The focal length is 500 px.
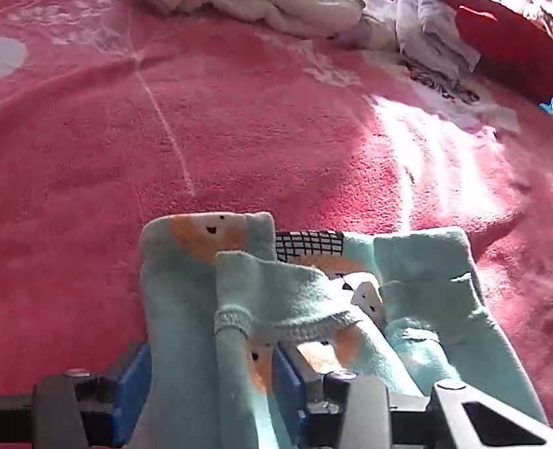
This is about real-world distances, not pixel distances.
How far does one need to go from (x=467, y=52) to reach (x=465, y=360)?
529 mm

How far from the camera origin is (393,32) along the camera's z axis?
0.581 metres

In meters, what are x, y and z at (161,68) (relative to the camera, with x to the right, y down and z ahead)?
(-0.090, -0.126, 0.378)

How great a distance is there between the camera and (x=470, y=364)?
0.230 meters

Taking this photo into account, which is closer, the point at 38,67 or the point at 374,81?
the point at 38,67

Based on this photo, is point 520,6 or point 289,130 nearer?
point 289,130

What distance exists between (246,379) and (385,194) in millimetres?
197

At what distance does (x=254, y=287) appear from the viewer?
0.188m

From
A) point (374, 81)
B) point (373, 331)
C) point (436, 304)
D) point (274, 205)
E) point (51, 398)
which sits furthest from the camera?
point (374, 81)

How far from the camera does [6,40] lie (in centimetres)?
36.0

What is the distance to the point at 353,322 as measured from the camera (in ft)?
0.602

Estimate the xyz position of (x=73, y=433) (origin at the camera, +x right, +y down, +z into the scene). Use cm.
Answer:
(-3.3, 3.5, 7.2)

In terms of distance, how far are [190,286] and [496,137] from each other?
42.6cm

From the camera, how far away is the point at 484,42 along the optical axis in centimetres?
64.1

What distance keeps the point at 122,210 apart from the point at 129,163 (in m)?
0.040

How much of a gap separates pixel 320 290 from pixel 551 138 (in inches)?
21.82

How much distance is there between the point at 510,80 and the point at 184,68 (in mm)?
540

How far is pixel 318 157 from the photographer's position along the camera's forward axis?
0.337 metres

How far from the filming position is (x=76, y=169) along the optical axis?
10.14 inches

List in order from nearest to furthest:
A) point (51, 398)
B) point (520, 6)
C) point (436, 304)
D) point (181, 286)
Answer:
point (51, 398) → point (181, 286) → point (436, 304) → point (520, 6)

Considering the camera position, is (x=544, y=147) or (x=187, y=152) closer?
(x=187, y=152)

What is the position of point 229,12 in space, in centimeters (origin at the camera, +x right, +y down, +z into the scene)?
(-4.6, -23.3, 50.7)

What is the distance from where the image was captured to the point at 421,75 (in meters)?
0.572
